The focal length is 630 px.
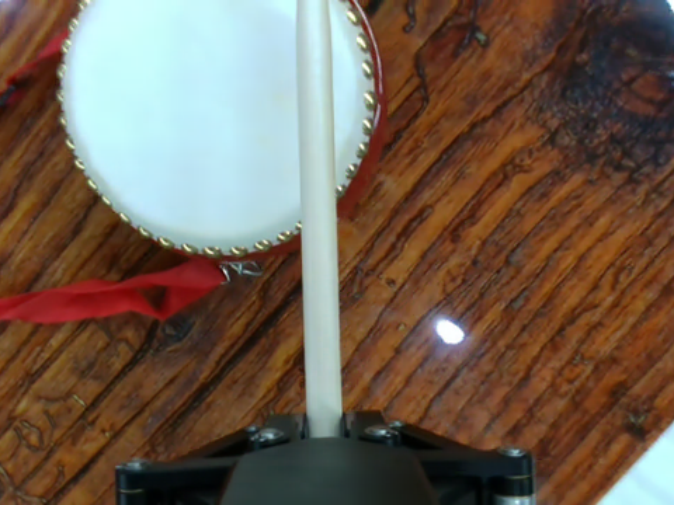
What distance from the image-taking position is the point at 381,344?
455 mm

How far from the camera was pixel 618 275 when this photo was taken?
444 mm

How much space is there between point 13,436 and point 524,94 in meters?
0.444

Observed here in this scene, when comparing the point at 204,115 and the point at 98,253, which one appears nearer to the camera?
the point at 204,115

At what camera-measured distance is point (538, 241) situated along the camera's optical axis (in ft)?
1.451

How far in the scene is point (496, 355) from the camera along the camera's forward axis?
45.3 centimetres

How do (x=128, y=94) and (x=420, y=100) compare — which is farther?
(x=420, y=100)

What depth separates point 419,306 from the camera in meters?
0.450

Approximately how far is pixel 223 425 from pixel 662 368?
1.039 ft

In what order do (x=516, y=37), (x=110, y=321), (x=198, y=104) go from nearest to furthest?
(x=198, y=104), (x=516, y=37), (x=110, y=321)

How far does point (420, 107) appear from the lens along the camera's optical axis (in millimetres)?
432

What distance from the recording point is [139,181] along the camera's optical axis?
0.328 meters

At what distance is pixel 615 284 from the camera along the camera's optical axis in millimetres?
445

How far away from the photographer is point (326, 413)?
16.7 cm

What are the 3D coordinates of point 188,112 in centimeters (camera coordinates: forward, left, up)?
(32.1, 7.5, 7.0)

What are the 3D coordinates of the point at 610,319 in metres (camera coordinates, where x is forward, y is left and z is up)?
(0.448, -0.191, -0.047)

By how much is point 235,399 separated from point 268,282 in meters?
0.091

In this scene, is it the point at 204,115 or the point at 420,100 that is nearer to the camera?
the point at 204,115

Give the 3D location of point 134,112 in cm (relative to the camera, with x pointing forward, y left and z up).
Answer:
(32.3, 10.3, 7.1)

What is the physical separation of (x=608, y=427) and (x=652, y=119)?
216mm

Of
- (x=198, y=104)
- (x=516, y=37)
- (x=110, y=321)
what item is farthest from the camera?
(x=110, y=321)

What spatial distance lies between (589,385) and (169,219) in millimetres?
315

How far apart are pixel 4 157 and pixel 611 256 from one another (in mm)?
427
